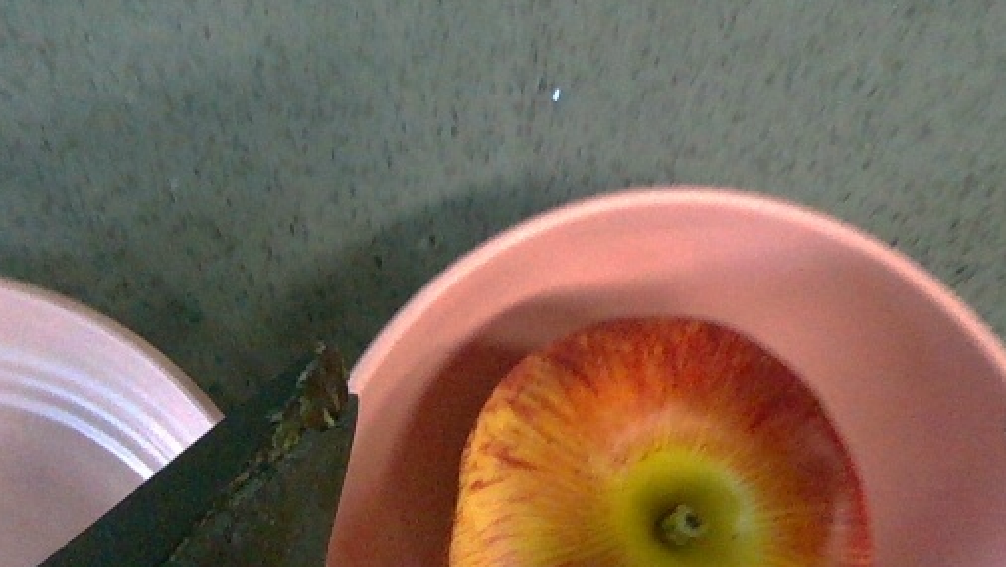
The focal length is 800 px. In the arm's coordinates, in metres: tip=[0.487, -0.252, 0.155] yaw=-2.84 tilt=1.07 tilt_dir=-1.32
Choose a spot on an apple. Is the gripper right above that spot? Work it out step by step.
Apple: at (661, 488)
Going straight down, the gripper lands at: (631, 412)
Error right in the image ≈ 0.005 m
Error up in the image ≈ -0.011 m
Image right, in the arm's axes = (cos(yaw), sin(yaw)) = (cos(-2.84), sin(-2.84)) = (-0.955, -0.297)
Image up, in the arm's axes = (-sin(yaw), cos(yaw)) = (0.297, -0.955)
Move = error right * image right + error up * image up = 0.005 * (-0.955, -0.297) + (-0.011) * (0.297, -0.955) = (-0.008, 0.009) m
New position = tip + move = (0.487, -0.252) + (-0.008, 0.009) = (0.479, -0.243) m
Distance to move = sqrt((-0.008)^2 + 0.009^2) = 0.012 m
Lined up (within 0.02 m)? 0.012 < 0.02, so yes
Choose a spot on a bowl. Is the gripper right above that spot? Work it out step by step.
Bowl: at (498, 299)
Going straight down, the gripper lands at: (631, 412)
Error right in the image ≈ -0.022 m
Error up in the image ≈ 0.020 m
Image right, in the arm's axes = (cos(yaw), sin(yaw)) = (cos(-2.84), sin(-2.84)) = (-0.955, -0.297)
Image up, in the arm's axes = (-sin(yaw), cos(yaw)) = (0.297, -0.955)
Move = error right * image right + error up * image up = -0.022 * (-0.955, -0.297) + 0.020 * (0.297, -0.955) = (0.027, -0.013) m
New position = tip + move = (0.487, -0.252) + (0.027, -0.013) = (0.514, -0.265) m
Distance to move = sqrt(0.027^2 + (-0.013)^2) = 0.030 m
Lined up (within 0.02 m)? 0.030 >= 0.02, so no
